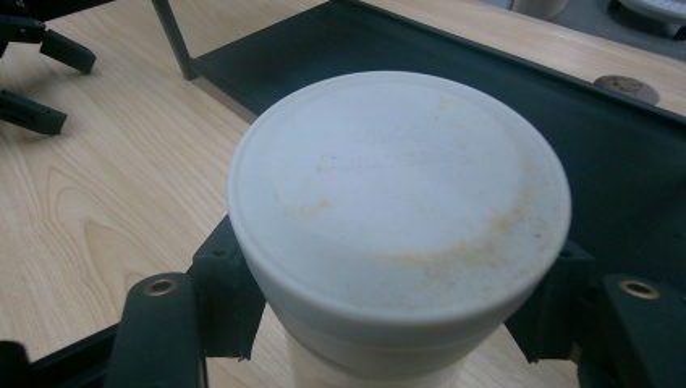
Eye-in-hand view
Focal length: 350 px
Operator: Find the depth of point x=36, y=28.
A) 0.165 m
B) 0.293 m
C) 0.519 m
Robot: B) 0.293 m
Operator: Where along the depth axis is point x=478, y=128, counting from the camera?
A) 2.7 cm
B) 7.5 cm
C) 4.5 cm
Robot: B) 7.5 cm
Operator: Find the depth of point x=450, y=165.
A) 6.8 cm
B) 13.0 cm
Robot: A) 6.8 cm
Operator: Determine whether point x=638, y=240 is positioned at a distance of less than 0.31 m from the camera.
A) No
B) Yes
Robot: B) Yes
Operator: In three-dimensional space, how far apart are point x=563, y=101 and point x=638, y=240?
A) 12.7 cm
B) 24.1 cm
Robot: A) 12.7 cm
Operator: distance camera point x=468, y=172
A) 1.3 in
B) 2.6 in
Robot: B) 2.6 in
